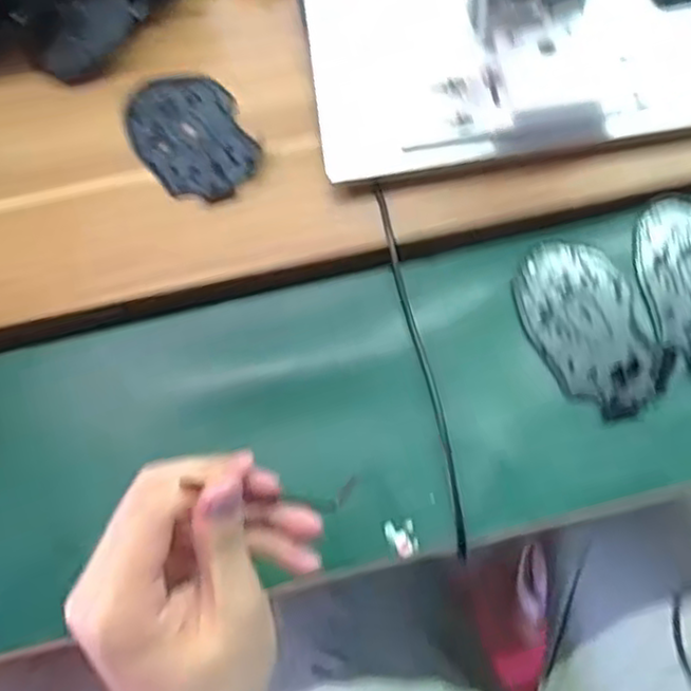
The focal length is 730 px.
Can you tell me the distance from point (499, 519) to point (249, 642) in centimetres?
17.3

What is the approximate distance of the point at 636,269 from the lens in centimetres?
46.6

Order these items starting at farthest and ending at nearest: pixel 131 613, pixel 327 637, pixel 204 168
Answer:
pixel 327 637
pixel 204 168
pixel 131 613

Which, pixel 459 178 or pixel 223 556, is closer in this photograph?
pixel 223 556

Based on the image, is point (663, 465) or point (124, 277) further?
point (124, 277)

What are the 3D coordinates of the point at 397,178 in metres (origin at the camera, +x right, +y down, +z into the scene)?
(0.036, -0.113, 0.471)

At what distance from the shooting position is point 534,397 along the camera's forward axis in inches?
18.30

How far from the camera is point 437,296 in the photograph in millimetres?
475

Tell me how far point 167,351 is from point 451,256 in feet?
0.650

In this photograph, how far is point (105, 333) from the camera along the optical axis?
518 millimetres

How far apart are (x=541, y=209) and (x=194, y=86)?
0.267m

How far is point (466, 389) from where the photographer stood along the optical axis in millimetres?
464

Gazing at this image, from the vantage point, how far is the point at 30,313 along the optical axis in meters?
0.515

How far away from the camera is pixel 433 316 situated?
470 mm

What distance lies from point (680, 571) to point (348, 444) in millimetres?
278

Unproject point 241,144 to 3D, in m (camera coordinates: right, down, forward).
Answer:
(-0.071, -0.142, 0.502)

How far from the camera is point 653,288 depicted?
461mm

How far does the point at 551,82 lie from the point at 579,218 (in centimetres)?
10.0

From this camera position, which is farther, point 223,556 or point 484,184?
point 484,184

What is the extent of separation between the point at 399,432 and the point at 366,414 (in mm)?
24

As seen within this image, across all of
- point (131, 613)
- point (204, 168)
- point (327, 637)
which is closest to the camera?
point (131, 613)

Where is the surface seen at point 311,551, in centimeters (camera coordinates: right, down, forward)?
(-1.2, 9.0, 36.5)

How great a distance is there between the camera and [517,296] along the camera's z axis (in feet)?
1.551
